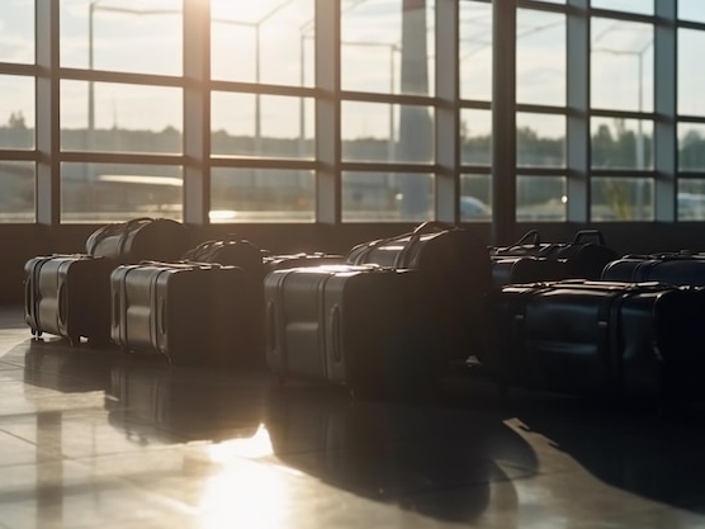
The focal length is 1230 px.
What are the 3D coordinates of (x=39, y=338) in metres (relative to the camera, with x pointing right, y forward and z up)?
(-2.94, 11.55, -0.69)

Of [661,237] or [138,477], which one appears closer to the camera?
[138,477]

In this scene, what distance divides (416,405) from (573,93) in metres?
16.5

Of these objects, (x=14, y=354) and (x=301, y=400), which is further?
(x=14, y=354)

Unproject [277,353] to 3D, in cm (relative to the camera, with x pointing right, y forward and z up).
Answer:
(-49, 790, -57)

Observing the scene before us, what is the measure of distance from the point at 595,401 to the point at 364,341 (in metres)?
1.40

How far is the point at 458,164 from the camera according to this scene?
2096cm

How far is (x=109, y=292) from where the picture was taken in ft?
35.9

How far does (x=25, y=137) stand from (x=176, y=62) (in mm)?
2654

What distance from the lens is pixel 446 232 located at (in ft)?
26.4

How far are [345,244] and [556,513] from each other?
50.7 feet

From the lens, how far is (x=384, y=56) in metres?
20.7

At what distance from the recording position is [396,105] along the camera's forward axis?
68.2 ft

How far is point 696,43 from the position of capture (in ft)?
80.1

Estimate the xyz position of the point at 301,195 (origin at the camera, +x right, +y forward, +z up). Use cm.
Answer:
(-83, 1978, 110)

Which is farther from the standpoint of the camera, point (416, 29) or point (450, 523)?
point (416, 29)

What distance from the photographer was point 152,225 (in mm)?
11301

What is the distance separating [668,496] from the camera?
15.2 ft

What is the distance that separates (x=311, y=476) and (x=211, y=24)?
14710mm

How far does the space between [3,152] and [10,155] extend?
108 mm

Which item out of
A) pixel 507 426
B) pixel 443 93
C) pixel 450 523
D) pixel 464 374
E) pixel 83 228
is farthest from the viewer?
pixel 443 93

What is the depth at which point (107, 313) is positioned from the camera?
10925mm

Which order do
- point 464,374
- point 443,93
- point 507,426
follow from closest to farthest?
point 507,426
point 464,374
point 443,93
